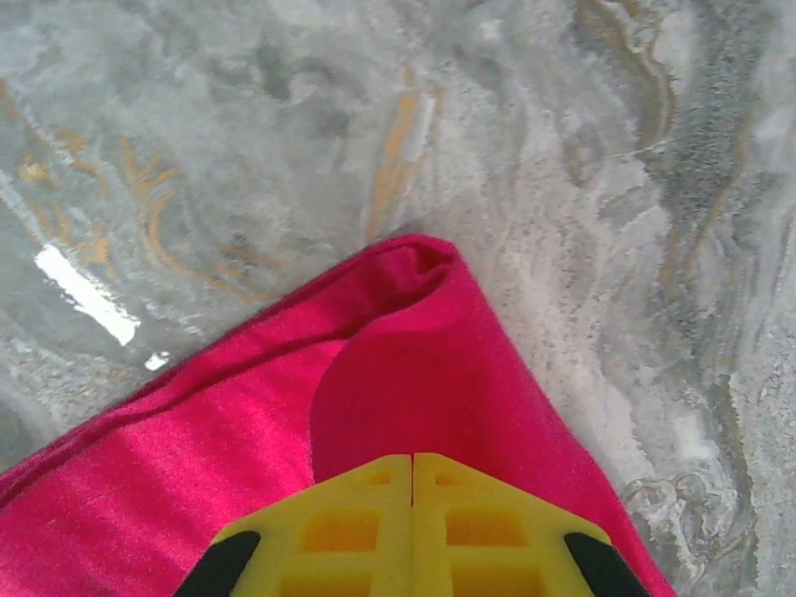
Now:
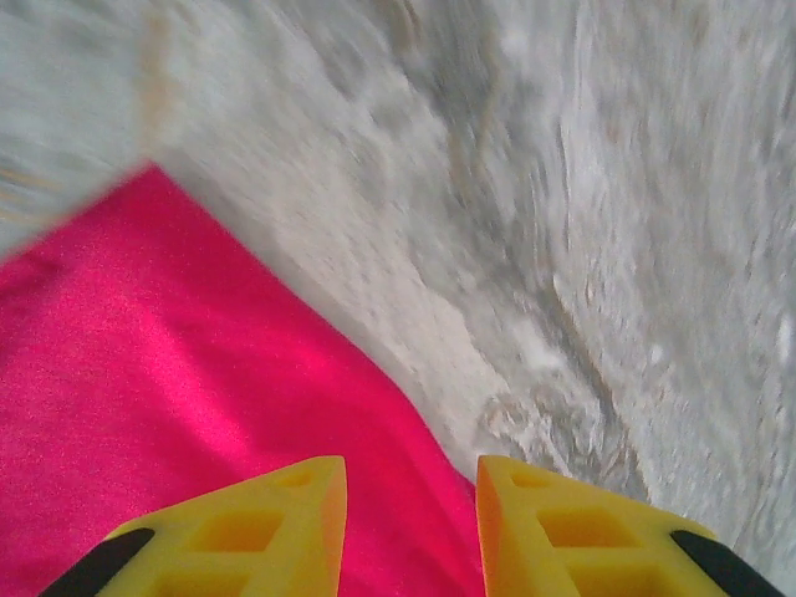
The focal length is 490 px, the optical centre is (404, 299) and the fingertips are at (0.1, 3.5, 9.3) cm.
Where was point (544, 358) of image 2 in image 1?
[696, 450]
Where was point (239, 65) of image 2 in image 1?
[480, 146]
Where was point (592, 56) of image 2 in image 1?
out of view
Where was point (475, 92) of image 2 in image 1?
[712, 186]
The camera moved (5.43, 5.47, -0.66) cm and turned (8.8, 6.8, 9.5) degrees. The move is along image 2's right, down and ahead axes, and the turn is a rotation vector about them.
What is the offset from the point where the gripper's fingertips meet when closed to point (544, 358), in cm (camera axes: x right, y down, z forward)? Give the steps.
In image 1: (696, 450)
Lens distortion: small
Without the rotation = (696, 450) rotated by (-8.8, -6.8, -9.5) degrees = (661, 477)
Disparity in y = 477 - 358 = 119 px
Pixels from centre = 477 - 299 = 178 px
Depth = (focal length * move down - pixels from centre * move ahead) / disparity = (490 * 5.47 - 178 * (-0.66)) / 119 = (2680.3 - (-117.48)) / 119 = 2797.78 / 119 = 23.5 cm
Right of the camera = (x - centre x) * depth / focal length = (544 - 404) * 23.5 / 490 = 6.7 cm
Down from the camera = (y - centre y) * depth / focal length = (358 - 299) * 23.5 / 490 = 2.8 cm
From the fingertips = (right, down, depth) - fingertips = (6.7, 2.8, 23.5) - (0.1, 3.5, 9.3) = (6.6, -0.7, 14.2) cm
Would the fingertips close on that exact spot? no
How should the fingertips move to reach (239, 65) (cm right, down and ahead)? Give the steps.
In image 1: (480, 146)
Lens distortion: small
Without the rotation = (480, 146) rotated by (-8.8, -6.8, -9.5) degrees = (401, 221)
Disparity in x = 401 - 239 = 162 px
Pixels from centre = 401 - 404 = -3 px
Depth = (focal length * move right - pixels from centre * move ahead) / disparity = (490 * 5.43 - (-3) * (-0.66)) / 162 = (2660.7 - 1.98) / 162 = 2658.72 / 162 = 16.4 cm
Right of the camera = (x - centre x) * depth / focal length = (239 - 404) * 16.4 / 490 = -5.5 cm
Down from the camera = (y - centre y) * depth / focal length = (65 - 299) * 16.4 / 490 = -7.8 cm
From the fingertips = (right, down, depth) - fingertips = (-5.5, -7.8, 16.4) - (0.1, 3.5, 9.3) = (-5.6, -11.3, 7.1) cm
Would the fingertips close on that exact spot? no
